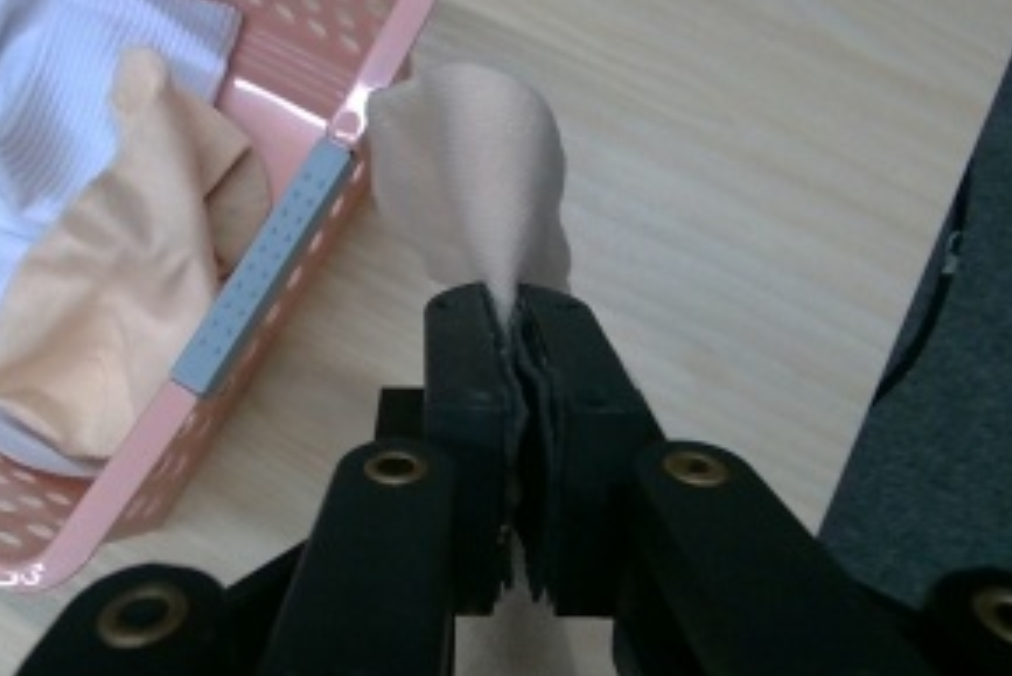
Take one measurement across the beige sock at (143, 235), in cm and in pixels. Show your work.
True span: about 12.9 cm
Edges: (44, 435), (208, 106)
Apparent span = sqrt((208 - 44)^2 + (435 - 106)^2) = 368 px
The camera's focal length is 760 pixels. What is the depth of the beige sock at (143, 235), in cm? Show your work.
Depth = focal length * true span / apparent span = 760 * 12.9 / 368 = 26.6 cm
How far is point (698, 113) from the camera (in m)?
0.30
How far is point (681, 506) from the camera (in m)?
0.07
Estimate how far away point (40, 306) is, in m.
0.25
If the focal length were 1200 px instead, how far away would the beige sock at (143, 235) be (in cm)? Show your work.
Depth = focal length * true span / apparent span = 1200 * 12.9 / 368 = 42.1 cm
